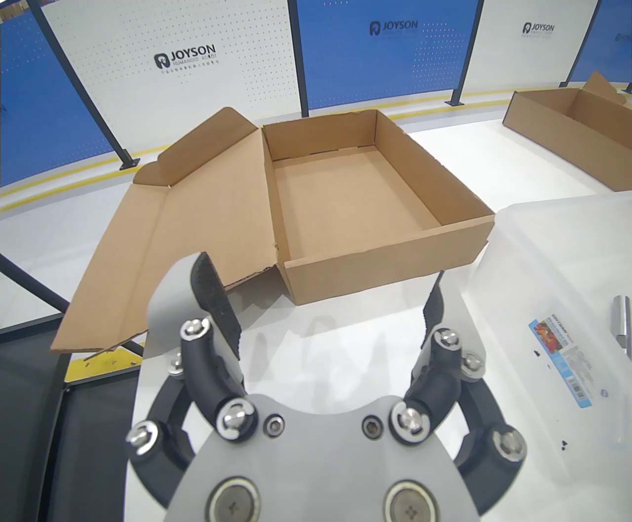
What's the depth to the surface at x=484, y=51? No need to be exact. 6 feet
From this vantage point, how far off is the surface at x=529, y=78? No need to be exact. 7 feet
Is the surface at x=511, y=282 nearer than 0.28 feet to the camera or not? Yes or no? No
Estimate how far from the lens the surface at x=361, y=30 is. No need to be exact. 5 feet
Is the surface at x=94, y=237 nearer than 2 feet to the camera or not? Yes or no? No
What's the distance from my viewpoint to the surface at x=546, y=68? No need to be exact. 7 feet
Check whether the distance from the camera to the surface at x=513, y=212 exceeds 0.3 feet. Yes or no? Yes
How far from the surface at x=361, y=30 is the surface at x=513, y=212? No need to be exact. 7 feet
